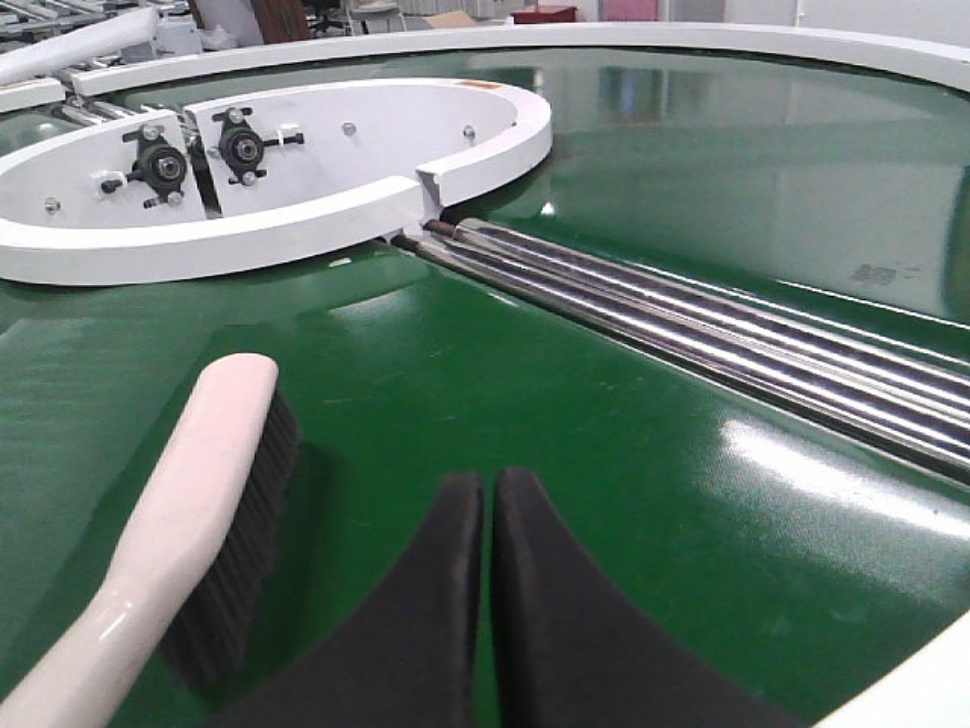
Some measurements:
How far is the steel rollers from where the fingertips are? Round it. Around 38 centimetres.
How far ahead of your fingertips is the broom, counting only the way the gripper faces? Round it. Around 13 centimetres.
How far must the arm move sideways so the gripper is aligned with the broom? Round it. Left: 11 centimetres.
